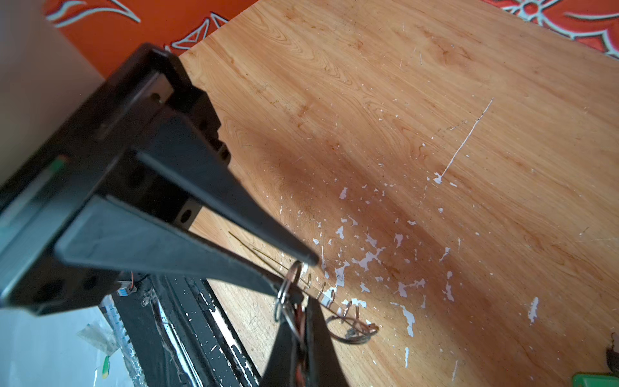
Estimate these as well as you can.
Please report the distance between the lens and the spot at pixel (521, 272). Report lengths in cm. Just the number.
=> 26.9
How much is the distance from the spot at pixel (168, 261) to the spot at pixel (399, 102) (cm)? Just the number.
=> 41.1
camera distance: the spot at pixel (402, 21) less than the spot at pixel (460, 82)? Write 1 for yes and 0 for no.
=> 0
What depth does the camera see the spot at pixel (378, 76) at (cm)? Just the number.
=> 40.8
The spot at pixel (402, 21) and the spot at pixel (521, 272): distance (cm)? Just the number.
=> 46.6
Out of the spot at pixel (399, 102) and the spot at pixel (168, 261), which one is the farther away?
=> spot at pixel (399, 102)
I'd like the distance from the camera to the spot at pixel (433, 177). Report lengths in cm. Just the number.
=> 32.6
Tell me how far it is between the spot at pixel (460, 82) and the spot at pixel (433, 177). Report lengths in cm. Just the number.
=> 18.7
